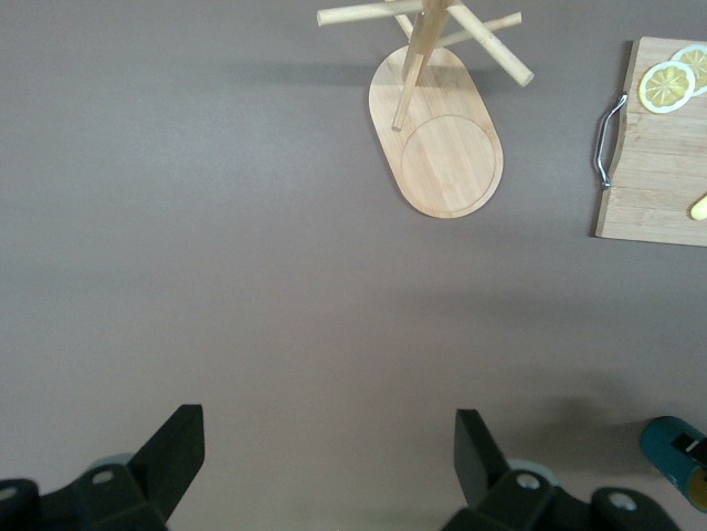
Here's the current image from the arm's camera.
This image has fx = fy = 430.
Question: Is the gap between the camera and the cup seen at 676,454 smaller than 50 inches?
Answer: Yes.

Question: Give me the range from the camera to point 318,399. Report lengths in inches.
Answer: 24 inches.

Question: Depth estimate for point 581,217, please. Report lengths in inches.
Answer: 22 inches.

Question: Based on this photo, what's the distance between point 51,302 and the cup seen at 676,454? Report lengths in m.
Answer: 0.88 metres.

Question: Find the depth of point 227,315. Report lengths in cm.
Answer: 60 centimetres.

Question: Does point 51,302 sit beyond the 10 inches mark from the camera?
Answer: Yes.

